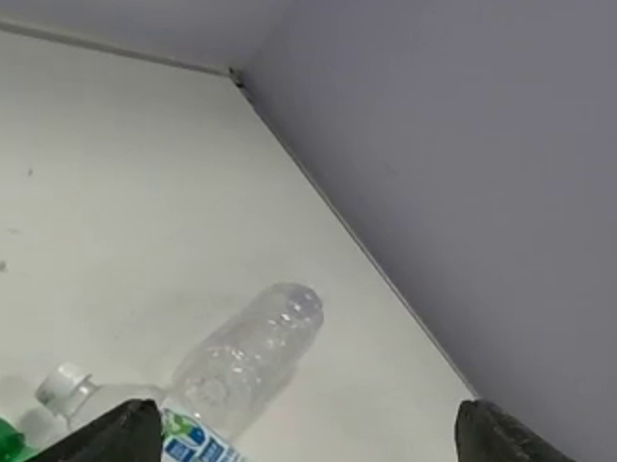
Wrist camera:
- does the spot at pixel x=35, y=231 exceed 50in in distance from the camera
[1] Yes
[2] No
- [2]
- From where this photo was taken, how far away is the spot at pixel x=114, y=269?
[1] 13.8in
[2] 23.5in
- [2]
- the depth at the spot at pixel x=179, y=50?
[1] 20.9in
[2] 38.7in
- [2]
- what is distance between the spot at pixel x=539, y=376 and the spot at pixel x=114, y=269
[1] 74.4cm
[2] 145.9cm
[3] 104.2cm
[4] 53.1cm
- [4]
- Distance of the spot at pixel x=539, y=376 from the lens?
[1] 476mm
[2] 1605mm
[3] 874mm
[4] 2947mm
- [3]
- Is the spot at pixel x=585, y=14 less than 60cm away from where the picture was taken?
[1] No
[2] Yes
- [1]
